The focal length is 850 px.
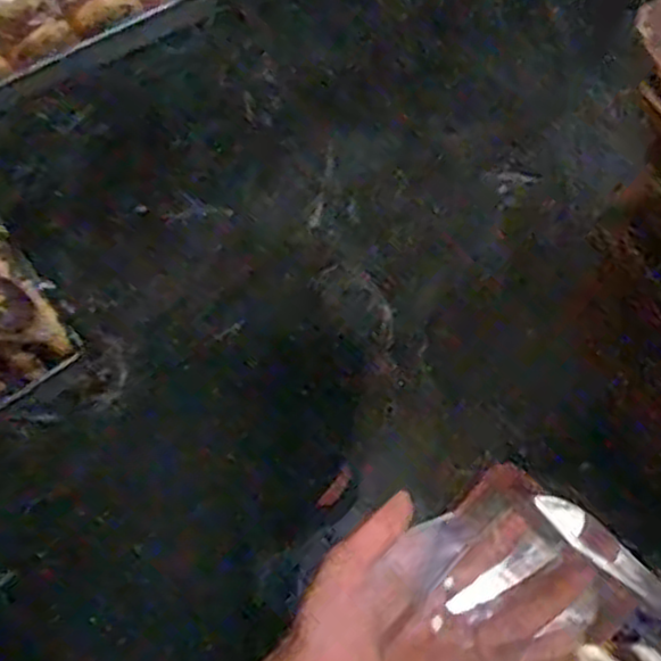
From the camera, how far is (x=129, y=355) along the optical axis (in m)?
1.061

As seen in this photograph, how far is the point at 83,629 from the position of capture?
1033 mm

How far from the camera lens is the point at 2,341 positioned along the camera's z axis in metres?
0.948

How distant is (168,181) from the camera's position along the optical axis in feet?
4.086

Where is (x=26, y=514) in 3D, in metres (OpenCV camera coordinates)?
(-0.338, 0.205, 1.030)

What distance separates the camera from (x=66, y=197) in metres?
1.223

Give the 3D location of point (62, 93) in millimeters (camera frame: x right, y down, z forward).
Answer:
(-363, -327, 1194)

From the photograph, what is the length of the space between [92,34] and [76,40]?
23 millimetres

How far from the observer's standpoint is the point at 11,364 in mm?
978

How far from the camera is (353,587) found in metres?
0.406

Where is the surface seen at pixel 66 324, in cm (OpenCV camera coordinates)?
(-29.1, -1.0, 99.7)

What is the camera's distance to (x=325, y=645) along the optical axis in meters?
0.384

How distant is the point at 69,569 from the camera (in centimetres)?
102.5
